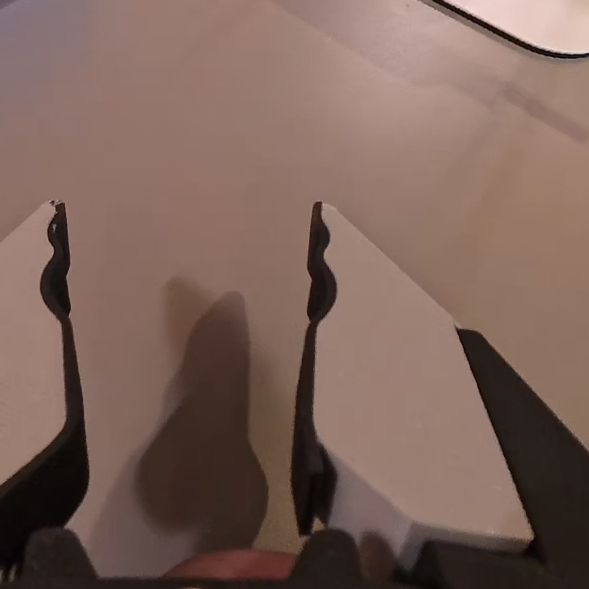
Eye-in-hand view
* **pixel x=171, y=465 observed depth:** 6 in
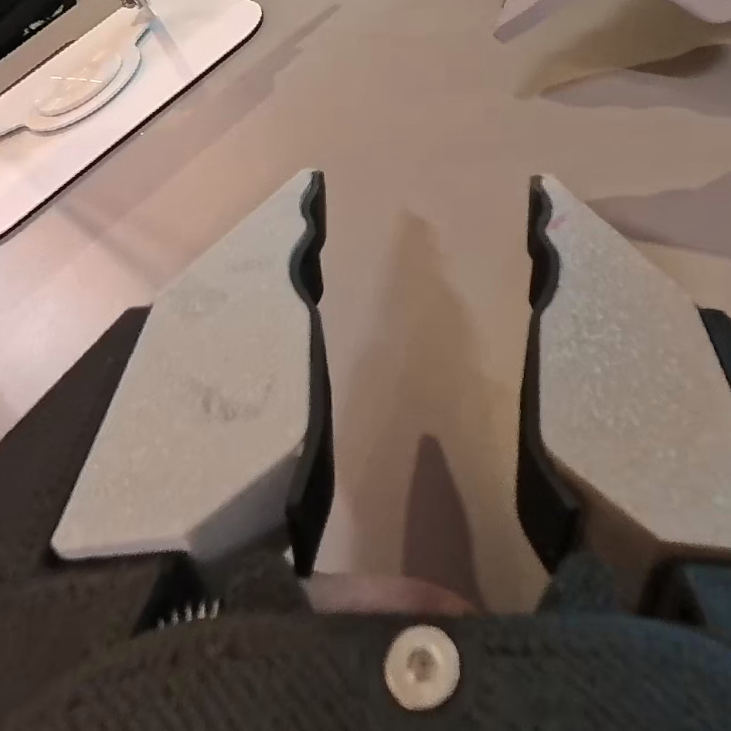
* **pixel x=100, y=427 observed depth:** 3 in
